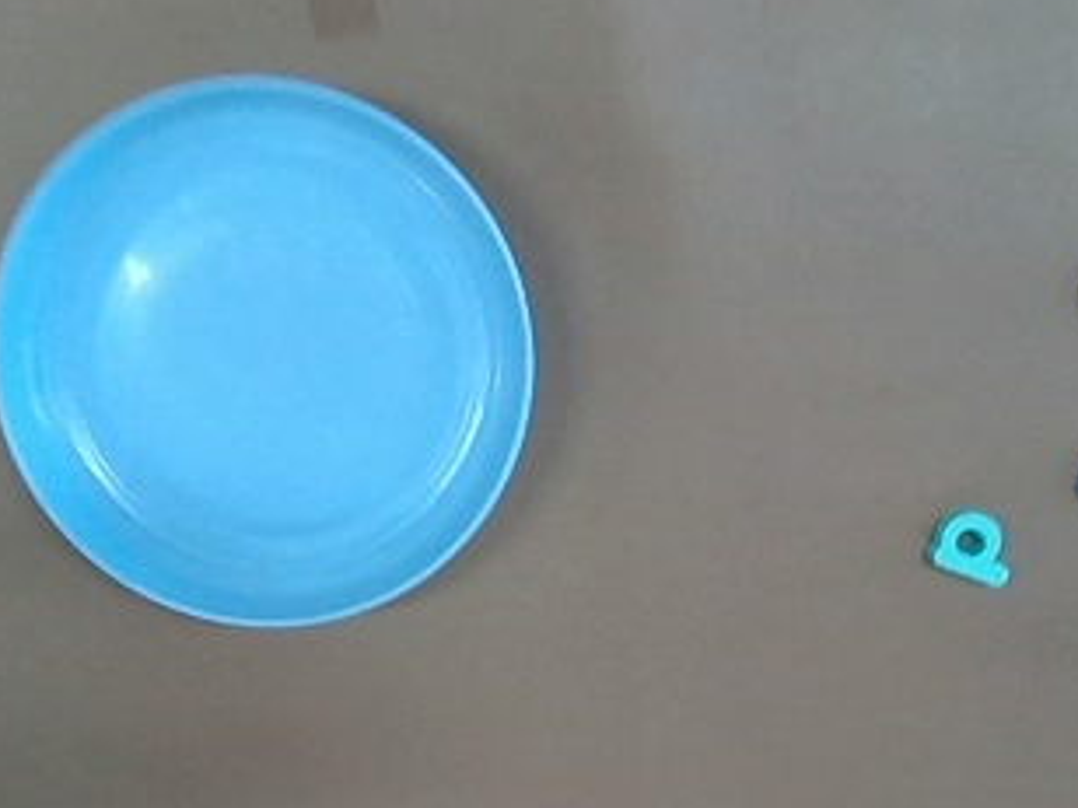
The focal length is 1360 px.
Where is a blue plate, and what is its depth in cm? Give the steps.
Position in the image: (257, 355)
Opposite edges: (262, 78), (262, 627)
Span in the image = 627 - 78 = 549 px
True span ~ 19.9 cm
Distance from the camera = focal length * true span / span in the image = 1360 * 19.9 / 549 = 49.3 cm
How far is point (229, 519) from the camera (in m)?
0.523
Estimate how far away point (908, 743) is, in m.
0.554
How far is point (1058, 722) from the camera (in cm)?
55.3
